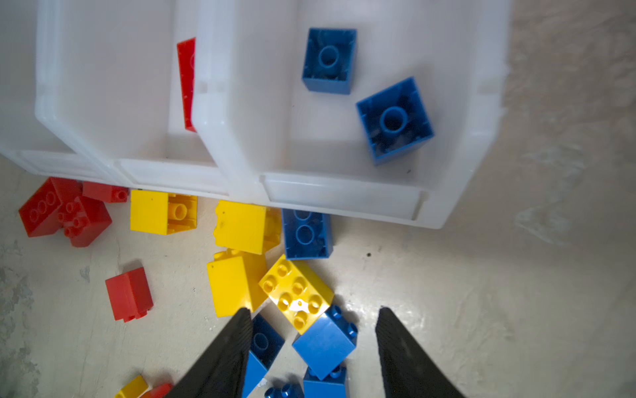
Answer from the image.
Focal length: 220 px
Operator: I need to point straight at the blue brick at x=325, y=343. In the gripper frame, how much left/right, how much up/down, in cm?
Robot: right by 0.7 centimetres / down by 7.4 centimetres
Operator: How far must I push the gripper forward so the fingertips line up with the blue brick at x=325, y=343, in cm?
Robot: 3.9 centimetres
